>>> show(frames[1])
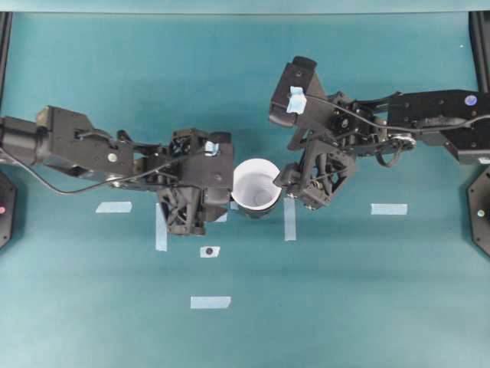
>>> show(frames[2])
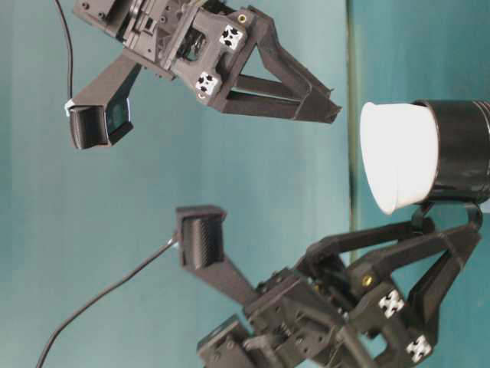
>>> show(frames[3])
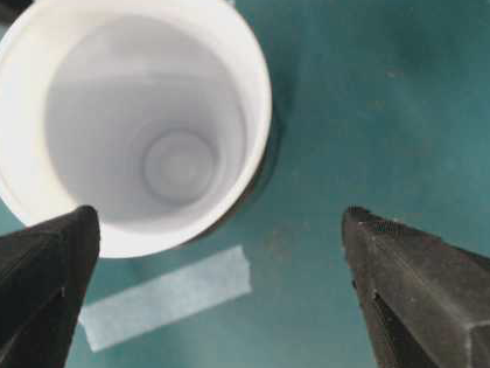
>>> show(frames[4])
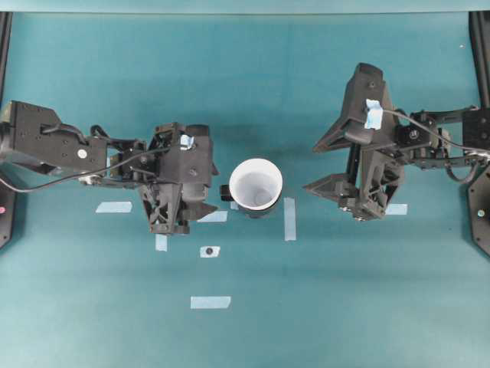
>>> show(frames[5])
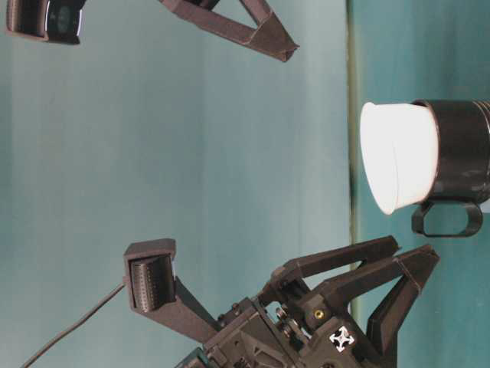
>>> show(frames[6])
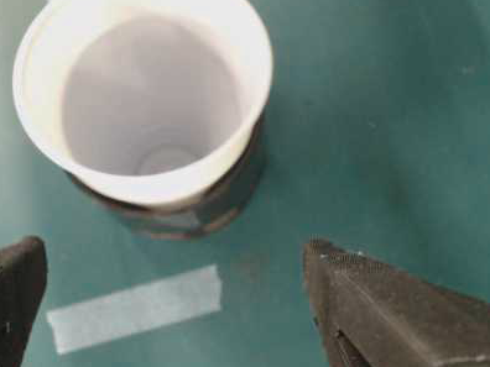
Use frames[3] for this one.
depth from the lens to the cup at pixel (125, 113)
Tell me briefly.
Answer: About 25.8 cm from the camera.
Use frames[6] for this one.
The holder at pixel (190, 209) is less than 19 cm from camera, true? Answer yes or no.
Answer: No.
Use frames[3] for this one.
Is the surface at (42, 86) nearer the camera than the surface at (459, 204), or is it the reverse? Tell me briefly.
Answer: The surface at (42, 86) is closest.
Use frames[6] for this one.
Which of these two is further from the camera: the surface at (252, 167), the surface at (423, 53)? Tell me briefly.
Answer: The surface at (423, 53), I'd say.
